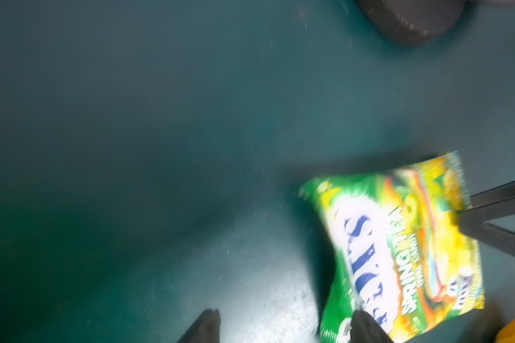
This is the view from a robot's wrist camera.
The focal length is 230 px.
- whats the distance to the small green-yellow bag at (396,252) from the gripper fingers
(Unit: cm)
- Roughly 9.1 cm.
